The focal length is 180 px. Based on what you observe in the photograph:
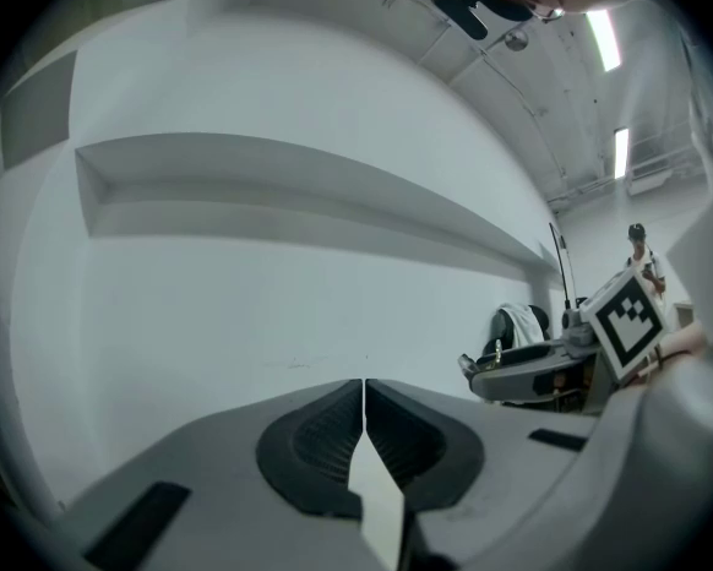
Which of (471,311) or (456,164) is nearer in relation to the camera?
(456,164)

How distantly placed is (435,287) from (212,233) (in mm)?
686

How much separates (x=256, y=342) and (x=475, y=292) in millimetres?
860

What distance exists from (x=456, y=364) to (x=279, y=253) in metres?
0.706

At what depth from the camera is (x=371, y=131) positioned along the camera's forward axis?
39.7cm

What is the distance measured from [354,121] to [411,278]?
0.482m

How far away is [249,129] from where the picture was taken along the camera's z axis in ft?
0.867

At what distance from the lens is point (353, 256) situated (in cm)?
50.7

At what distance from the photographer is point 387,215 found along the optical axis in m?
0.591

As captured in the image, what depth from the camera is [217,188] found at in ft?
1.214

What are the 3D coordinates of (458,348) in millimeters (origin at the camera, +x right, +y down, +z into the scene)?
(395, 245, 641)

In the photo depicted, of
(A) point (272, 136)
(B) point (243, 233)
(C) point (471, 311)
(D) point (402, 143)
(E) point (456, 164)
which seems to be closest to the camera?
(A) point (272, 136)

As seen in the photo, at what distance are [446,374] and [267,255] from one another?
68.6 centimetres

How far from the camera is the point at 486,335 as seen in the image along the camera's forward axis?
0.751m

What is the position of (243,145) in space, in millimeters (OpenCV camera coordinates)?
(-228, -281, 284)

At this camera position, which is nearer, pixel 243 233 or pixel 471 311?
pixel 243 233

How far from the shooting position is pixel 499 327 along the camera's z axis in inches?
29.69

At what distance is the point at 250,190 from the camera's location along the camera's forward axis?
407 mm

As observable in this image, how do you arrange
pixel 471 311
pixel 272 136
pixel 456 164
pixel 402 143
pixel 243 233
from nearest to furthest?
pixel 272 136 → pixel 243 233 → pixel 402 143 → pixel 456 164 → pixel 471 311

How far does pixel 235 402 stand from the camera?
0.318 meters

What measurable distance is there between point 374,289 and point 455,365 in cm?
44.7

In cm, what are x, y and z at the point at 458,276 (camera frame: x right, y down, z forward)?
(42.6, -3.8, 71.1)

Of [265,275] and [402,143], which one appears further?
[402,143]
